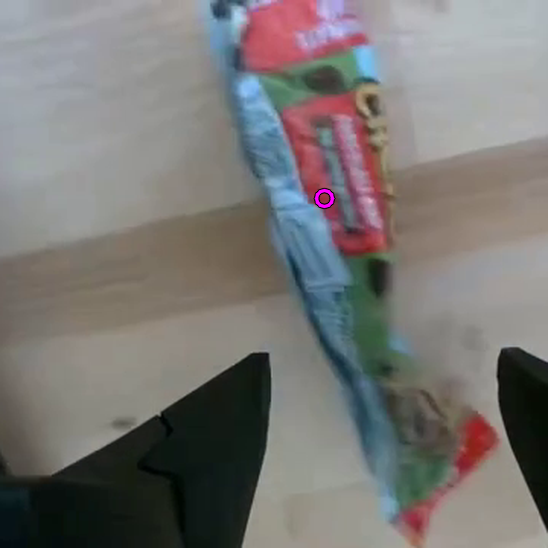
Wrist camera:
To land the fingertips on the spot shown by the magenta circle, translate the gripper 0.5 inches left, 1.4 inches up and 0.4 inches forward.
